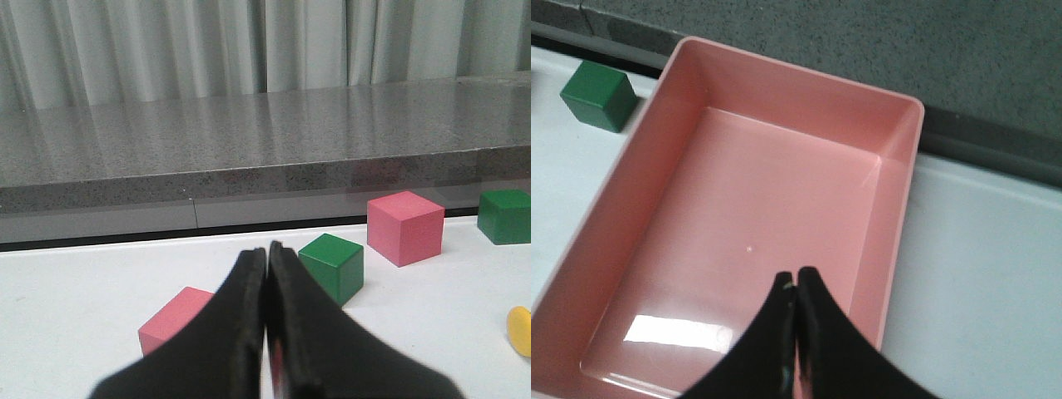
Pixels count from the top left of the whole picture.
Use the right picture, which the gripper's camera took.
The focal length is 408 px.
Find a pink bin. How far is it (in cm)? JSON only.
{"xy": [896, 208], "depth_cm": 35.6}
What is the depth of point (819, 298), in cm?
9.4
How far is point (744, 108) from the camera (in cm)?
46.1
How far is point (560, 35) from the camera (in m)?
0.459
